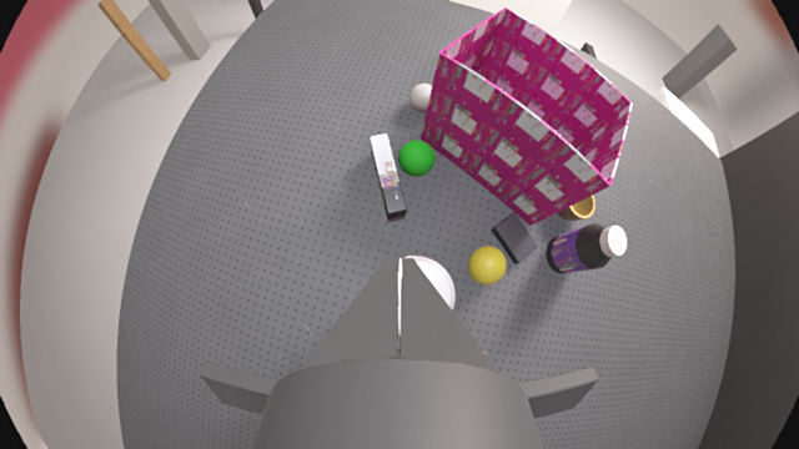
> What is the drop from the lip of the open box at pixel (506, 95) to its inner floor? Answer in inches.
5.8 inches.
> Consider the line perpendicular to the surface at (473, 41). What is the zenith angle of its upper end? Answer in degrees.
90°.
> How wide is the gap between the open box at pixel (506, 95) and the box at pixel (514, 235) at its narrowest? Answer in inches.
0.3 inches.
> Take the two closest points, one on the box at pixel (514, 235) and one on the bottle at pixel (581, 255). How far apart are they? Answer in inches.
0.8 inches.
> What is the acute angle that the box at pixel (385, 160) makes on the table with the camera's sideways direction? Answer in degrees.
76°.
